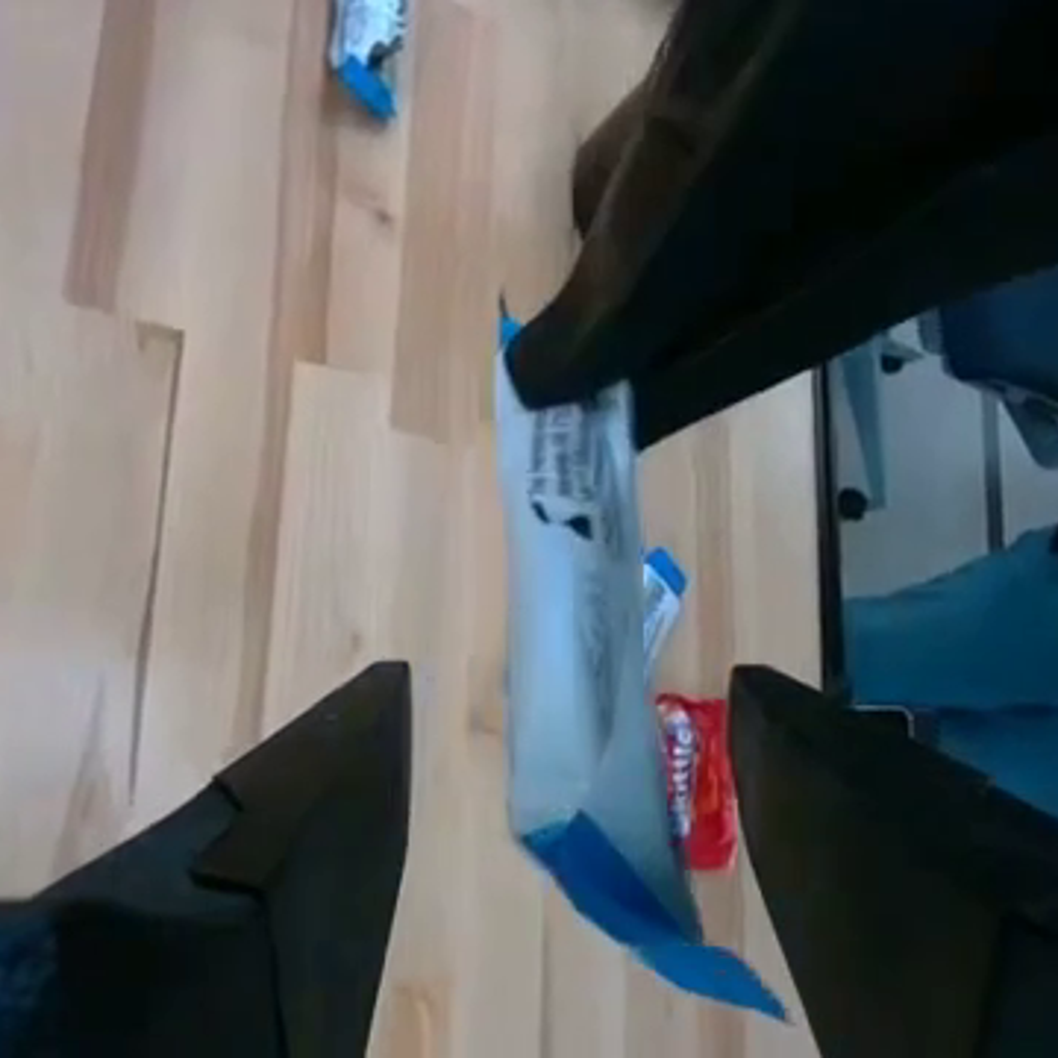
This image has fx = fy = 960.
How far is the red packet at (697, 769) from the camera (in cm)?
44.9
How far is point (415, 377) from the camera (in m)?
0.41
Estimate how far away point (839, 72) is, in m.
0.09
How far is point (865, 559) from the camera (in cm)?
189.5
